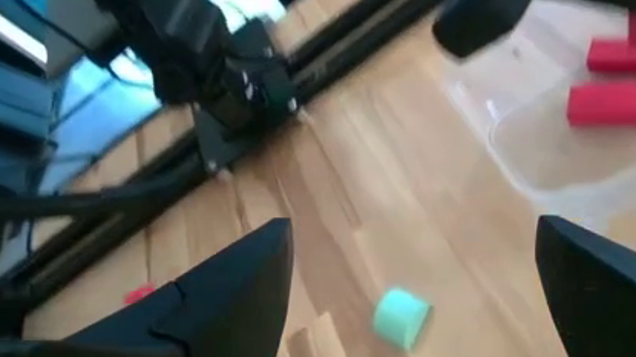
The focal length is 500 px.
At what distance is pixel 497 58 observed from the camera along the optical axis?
430 mm

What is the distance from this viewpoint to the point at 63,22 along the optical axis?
91.6cm

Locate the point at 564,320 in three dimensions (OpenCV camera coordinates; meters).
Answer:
(0.046, 0.027, 0.089)

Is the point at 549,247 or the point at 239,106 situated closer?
the point at 549,247

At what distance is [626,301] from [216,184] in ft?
1.695

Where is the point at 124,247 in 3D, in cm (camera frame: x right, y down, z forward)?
(-21.8, 7.8, 59.8)

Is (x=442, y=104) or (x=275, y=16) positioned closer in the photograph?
(x=442, y=104)

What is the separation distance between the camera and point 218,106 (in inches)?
19.78

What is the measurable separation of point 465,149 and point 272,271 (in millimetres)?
342

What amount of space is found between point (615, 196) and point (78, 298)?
1.839 ft

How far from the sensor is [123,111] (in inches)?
103.68

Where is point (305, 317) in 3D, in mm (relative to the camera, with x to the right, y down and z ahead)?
(-8, 113, 413)

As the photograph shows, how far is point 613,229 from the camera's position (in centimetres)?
30.9

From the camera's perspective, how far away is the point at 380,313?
359 millimetres

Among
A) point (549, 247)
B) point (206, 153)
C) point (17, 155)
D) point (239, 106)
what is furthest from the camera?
point (17, 155)

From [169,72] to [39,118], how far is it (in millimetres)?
2943

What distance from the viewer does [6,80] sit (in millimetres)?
3069

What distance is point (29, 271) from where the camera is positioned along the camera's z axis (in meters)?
0.648

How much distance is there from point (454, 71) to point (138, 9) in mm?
278

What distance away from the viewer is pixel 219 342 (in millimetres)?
72

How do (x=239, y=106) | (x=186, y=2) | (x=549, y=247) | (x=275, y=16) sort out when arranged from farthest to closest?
1. (x=275, y=16)
2. (x=239, y=106)
3. (x=186, y=2)
4. (x=549, y=247)

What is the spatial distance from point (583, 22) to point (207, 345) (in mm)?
436

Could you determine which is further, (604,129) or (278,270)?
(604,129)
